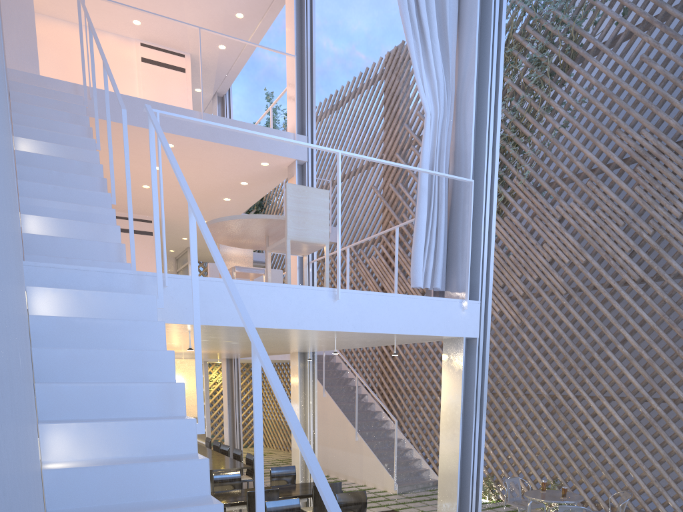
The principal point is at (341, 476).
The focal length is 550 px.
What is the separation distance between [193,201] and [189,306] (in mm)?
593

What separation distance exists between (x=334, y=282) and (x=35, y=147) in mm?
4072

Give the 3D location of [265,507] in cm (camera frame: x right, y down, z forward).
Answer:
(-39, 16, 282)

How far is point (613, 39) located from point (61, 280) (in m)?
3.99

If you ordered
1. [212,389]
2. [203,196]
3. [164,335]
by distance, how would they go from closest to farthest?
[164,335] → [203,196] → [212,389]

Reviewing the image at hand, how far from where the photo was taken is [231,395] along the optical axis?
19.3 ft

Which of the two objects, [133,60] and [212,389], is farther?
[212,389]

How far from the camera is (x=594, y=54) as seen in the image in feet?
12.5

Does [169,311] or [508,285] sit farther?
[508,285]

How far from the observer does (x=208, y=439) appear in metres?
5.70

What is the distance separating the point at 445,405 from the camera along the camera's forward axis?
2.66 meters

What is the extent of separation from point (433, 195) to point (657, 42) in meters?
2.26

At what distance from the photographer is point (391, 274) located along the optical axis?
5.54 metres

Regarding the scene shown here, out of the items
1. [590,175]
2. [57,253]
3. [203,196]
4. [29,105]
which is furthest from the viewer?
[203,196]

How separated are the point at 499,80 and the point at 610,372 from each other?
6.85 feet

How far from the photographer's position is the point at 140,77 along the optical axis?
177 inches

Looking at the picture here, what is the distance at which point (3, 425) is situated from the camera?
8.5 inches

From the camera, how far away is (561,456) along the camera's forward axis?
423cm

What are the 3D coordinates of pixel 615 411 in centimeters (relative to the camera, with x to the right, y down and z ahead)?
(190, -46, 381)

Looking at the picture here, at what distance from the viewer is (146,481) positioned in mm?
1294

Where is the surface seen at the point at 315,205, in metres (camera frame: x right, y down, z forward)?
(-0.10, -1.10, 2.23)

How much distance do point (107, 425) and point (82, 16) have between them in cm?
461
